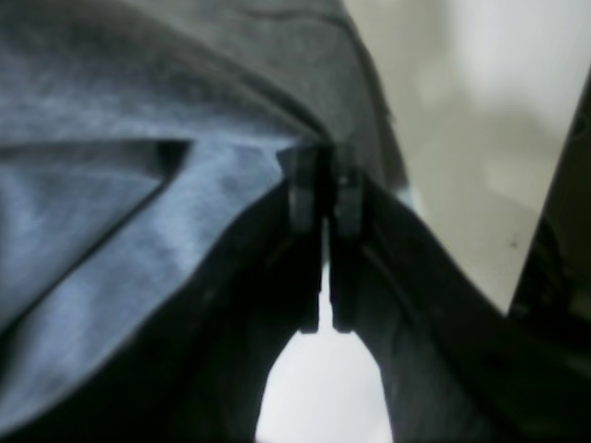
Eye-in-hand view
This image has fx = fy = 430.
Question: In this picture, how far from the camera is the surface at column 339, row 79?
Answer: Approx. 16.0 cm

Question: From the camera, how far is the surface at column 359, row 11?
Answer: Approx. 16.4 cm

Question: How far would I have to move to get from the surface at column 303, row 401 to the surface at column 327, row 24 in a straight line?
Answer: Approx. 14.2 cm

